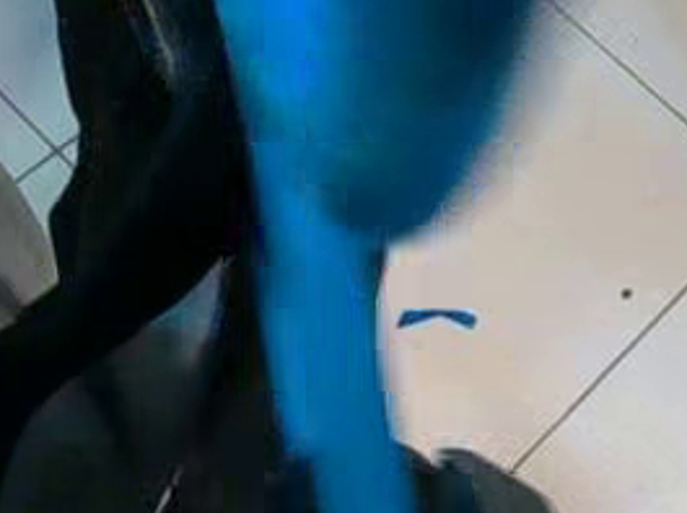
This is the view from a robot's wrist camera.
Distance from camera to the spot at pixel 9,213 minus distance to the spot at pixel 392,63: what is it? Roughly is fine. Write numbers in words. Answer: four hundred forty-six millimetres
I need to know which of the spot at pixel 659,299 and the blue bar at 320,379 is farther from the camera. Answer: the spot at pixel 659,299
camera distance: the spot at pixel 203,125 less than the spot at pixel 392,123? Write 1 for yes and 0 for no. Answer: 0
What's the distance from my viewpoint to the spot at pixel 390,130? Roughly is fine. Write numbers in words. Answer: seventy-two millimetres
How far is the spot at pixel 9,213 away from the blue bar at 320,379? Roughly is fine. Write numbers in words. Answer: four hundred sixty-five millimetres
